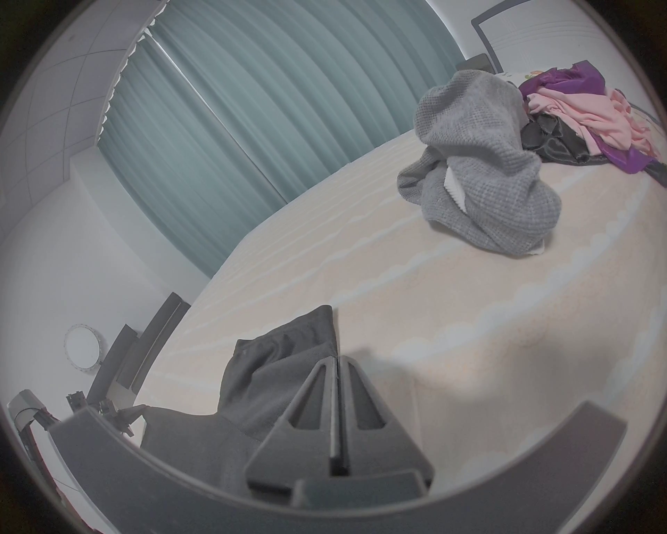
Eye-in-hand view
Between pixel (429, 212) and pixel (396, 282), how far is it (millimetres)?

about 73 millimetres

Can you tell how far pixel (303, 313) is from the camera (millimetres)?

about 199 millimetres

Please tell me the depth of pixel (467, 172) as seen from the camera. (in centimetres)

about 10.6 centimetres

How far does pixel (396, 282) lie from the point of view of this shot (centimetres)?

about 15.3 centimetres

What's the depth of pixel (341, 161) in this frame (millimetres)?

about 1165 millimetres

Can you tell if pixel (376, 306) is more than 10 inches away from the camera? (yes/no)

no

